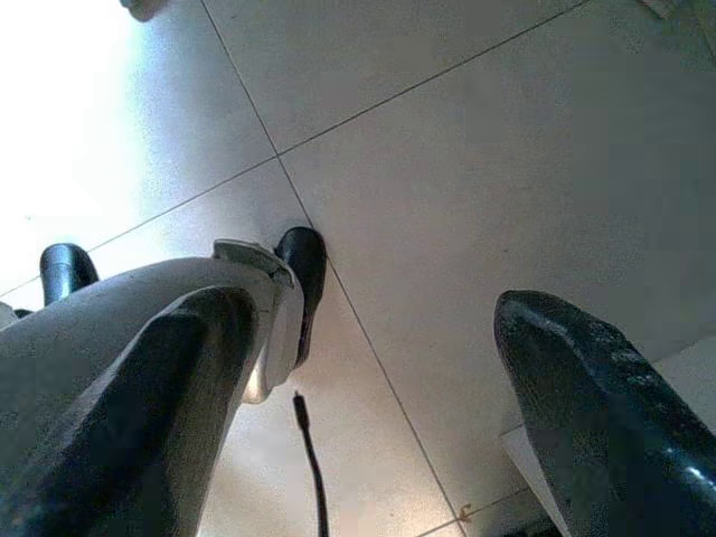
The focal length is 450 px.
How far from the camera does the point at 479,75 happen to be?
611mm

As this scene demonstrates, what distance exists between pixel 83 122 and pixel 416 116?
0.455 m

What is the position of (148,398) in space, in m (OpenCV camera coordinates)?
(-0.029, 0.018, 0.062)

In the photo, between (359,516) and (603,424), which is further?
(359,516)

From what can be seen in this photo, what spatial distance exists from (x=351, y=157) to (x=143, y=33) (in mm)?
322

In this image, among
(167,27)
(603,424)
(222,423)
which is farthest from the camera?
(167,27)

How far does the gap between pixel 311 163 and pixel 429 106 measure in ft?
0.581

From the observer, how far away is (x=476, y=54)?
23.92 inches

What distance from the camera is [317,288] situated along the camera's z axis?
606mm

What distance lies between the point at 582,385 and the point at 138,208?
66.2 centimetres

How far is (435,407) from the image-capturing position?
2.180ft

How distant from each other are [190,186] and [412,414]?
0.452 m

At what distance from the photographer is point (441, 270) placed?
0.642m

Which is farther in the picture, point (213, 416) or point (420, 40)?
point (420, 40)

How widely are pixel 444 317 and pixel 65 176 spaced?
1.867ft

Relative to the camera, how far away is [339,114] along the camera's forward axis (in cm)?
61.4

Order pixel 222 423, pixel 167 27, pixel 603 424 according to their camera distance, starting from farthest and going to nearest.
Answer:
1. pixel 167 27
2. pixel 222 423
3. pixel 603 424

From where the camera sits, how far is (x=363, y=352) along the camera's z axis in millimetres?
651

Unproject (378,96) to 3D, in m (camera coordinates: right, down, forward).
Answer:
(0.029, -0.226, 0.612)

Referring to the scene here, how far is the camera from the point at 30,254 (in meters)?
0.640

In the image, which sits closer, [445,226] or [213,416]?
[213,416]

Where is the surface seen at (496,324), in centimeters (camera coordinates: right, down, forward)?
(3.2, 1.4, 10.4)

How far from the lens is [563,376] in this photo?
0.073 metres
